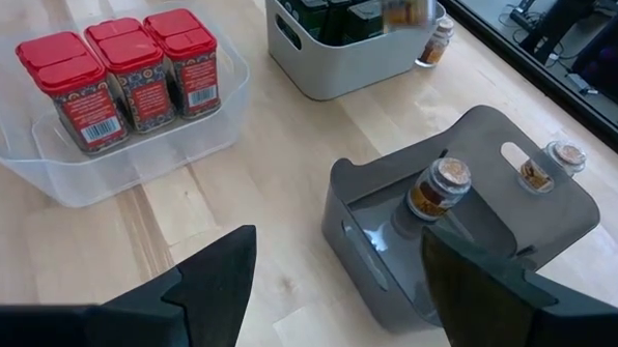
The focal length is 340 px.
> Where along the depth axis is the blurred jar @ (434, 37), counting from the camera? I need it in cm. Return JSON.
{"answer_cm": 44}
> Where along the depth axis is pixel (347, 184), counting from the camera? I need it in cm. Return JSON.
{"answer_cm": 30}
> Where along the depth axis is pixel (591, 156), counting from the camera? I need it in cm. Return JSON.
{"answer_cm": 43}
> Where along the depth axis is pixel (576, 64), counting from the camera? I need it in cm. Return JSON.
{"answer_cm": 214}
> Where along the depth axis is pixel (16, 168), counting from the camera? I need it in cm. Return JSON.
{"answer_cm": 22}
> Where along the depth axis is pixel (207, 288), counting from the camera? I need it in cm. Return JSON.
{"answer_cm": 7}
